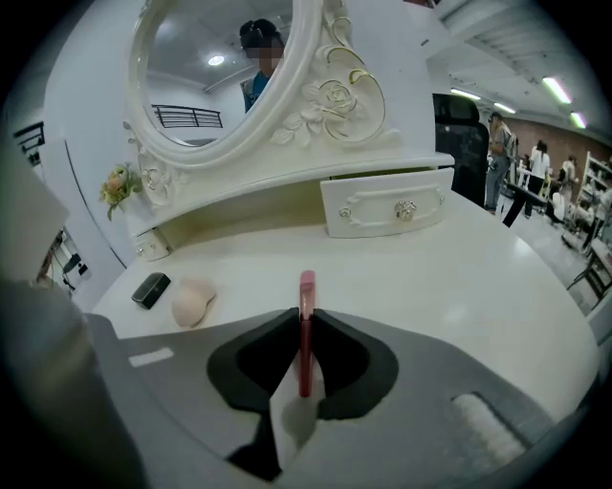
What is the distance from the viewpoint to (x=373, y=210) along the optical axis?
152 millimetres

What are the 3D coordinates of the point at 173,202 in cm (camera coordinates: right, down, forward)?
(-38.5, -11.5, 33.0)

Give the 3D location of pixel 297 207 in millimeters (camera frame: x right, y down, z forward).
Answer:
(-15, -73, 302)

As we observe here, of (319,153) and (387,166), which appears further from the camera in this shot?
(319,153)

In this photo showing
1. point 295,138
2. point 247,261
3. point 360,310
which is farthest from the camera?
point 295,138

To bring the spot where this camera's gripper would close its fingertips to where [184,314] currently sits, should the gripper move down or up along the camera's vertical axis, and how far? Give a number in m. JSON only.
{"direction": "down", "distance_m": 0.022}

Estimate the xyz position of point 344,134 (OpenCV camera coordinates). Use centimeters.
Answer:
(7.1, -19.4, 21.9)

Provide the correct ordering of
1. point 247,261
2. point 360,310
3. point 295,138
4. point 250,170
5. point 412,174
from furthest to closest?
point 250,170 → point 295,138 → point 247,261 → point 412,174 → point 360,310

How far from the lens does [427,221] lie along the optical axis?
0.508 feet

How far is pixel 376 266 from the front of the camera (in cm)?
13.7

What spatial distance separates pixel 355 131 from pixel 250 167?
21.5 cm

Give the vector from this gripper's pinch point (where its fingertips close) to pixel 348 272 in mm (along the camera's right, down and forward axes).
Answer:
(51, -22, 34)

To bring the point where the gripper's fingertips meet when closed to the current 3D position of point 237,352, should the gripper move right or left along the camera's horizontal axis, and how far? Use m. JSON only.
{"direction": "left", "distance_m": 0.025}

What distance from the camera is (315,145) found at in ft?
0.778

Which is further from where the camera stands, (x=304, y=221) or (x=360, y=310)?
(x=304, y=221)

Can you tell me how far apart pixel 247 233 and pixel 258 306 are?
17.1 cm

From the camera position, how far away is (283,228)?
0.249 metres

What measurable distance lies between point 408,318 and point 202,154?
422 millimetres

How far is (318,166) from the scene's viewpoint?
25.5 cm

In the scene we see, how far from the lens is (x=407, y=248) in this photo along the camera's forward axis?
0.470ft

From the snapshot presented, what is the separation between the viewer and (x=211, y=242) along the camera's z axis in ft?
0.908

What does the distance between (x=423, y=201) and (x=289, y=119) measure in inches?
9.84

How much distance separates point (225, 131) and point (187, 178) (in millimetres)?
157

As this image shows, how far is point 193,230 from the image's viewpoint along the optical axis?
1.170ft

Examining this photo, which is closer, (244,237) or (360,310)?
(360,310)

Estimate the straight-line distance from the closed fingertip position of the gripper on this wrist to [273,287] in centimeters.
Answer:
4.9

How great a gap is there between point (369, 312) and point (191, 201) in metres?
0.448
